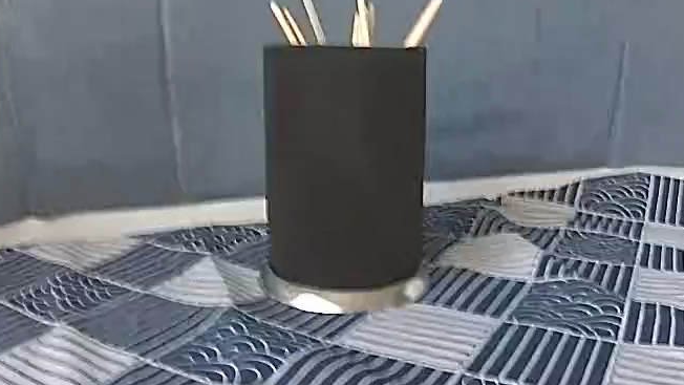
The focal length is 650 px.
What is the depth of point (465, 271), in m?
0.455
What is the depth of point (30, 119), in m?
0.576
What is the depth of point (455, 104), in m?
0.676
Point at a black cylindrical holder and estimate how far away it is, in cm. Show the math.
Pixel: (343, 111)
Endpoints: (345, 46), (345, 291)
Apparent size = 291 − 46 = 245 px
True size ≈ 14.6 cm
Distance = focal length × true size ÷ apparent size = 650 × 14.6 ÷ 245 = 38.7 cm
